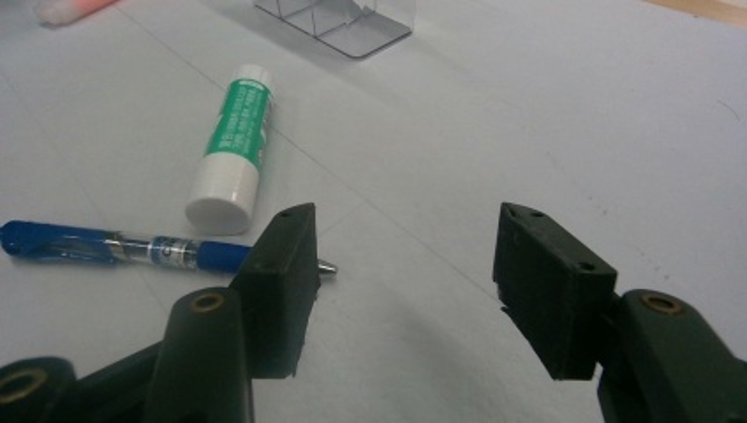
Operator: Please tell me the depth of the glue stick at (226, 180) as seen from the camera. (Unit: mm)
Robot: The glue stick at (226, 180) sits about 155 mm away.
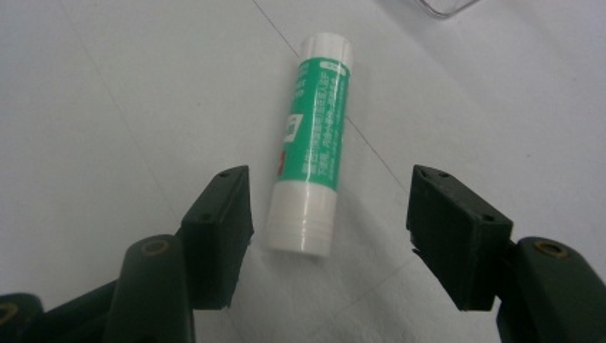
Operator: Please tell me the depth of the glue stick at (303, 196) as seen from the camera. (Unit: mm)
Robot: The glue stick at (303, 196) sits about 114 mm away.
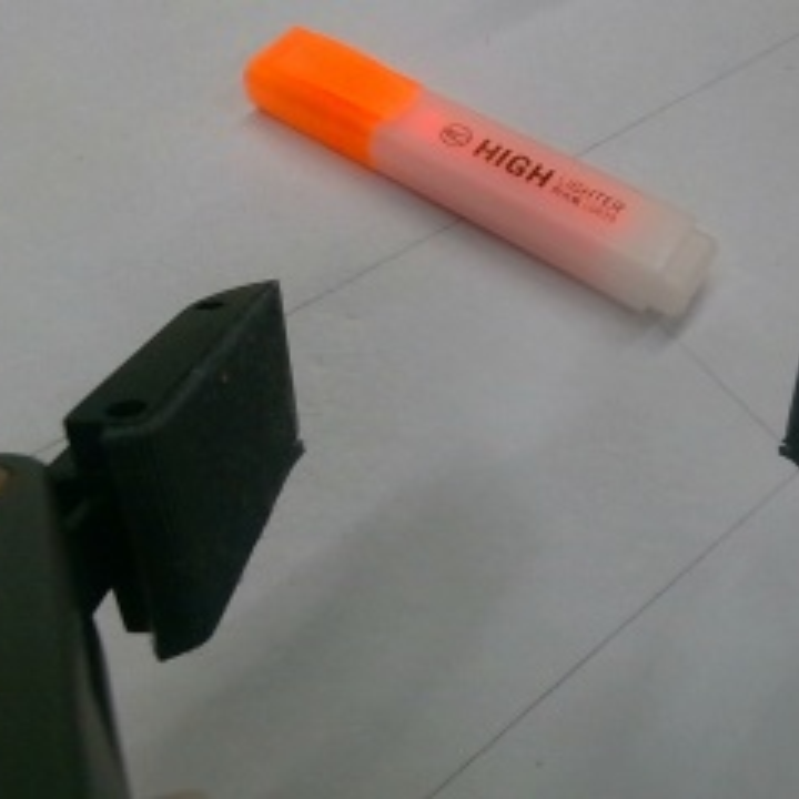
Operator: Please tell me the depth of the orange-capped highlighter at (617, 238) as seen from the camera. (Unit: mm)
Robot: The orange-capped highlighter at (617, 238) sits about 155 mm away.
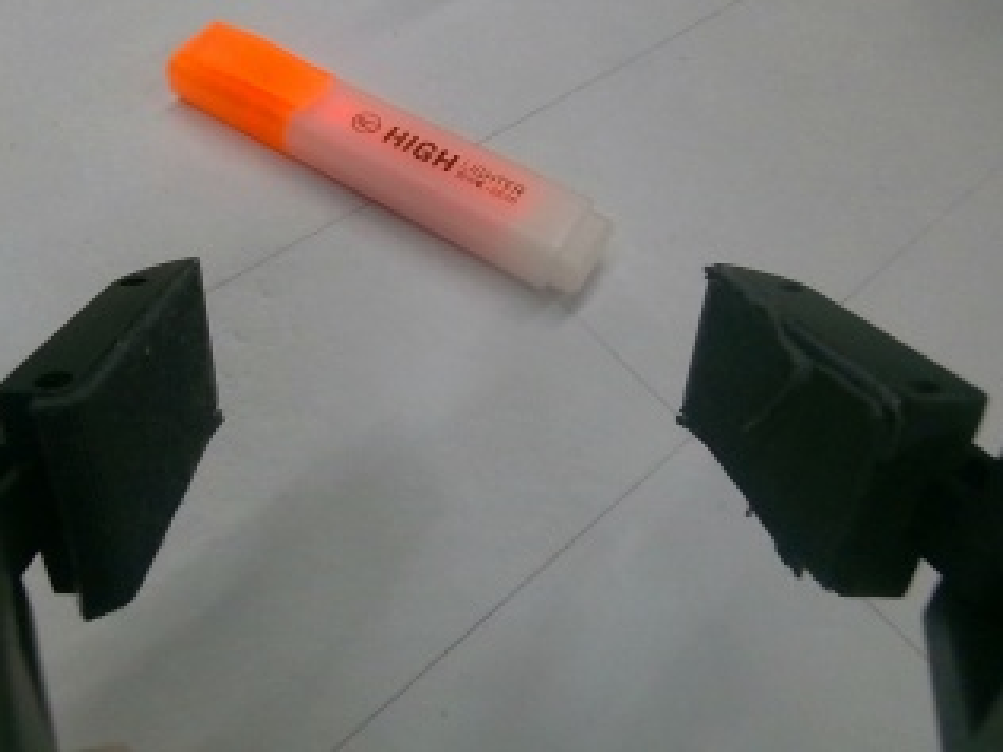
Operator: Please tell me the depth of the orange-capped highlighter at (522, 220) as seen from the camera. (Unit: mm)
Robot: The orange-capped highlighter at (522, 220) sits about 157 mm away.
